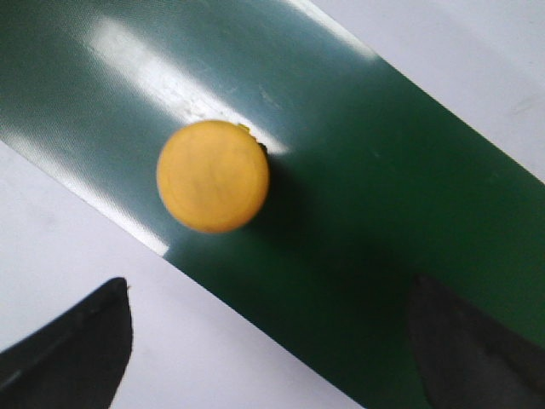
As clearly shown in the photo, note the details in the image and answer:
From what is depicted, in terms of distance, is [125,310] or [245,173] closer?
[125,310]

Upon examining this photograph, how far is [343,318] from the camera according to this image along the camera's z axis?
0.22m

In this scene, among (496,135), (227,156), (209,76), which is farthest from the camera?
(496,135)

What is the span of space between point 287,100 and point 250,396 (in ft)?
0.68

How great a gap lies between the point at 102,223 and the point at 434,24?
10.23 inches

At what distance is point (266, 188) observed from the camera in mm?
139

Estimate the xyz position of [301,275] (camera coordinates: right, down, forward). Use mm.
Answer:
(16, 42, 216)

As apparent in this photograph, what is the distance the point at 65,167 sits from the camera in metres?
0.21

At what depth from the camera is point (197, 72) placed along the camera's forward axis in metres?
0.21

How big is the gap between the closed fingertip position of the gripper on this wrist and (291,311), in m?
0.10

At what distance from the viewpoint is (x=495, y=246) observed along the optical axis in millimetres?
215

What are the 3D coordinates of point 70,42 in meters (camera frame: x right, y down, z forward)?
(-0.100, -0.076, 0.212)

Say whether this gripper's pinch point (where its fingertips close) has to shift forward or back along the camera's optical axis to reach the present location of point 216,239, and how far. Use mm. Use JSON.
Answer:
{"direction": "forward", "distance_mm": 99}

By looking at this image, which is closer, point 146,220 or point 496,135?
point 146,220

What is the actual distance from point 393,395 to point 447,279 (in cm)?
6.7

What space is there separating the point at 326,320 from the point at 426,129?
10.9 centimetres

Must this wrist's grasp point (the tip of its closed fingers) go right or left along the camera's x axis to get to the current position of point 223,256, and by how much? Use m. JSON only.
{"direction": "left", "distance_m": 0.027}

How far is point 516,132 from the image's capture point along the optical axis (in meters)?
0.28

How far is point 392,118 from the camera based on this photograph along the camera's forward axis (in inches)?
8.27

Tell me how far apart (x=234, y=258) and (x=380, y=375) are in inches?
3.82

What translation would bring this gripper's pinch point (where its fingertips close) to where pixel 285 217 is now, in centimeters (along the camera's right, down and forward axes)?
(0.5, -2.0, 9.8)

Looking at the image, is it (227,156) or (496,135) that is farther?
(496,135)

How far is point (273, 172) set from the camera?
0.21m

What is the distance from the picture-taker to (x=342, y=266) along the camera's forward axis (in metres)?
0.22

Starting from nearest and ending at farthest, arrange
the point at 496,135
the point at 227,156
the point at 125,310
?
the point at 125,310, the point at 227,156, the point at 496,135

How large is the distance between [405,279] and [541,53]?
0.618 ft

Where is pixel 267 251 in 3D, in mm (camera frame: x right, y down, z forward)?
(-1, 29, 216)
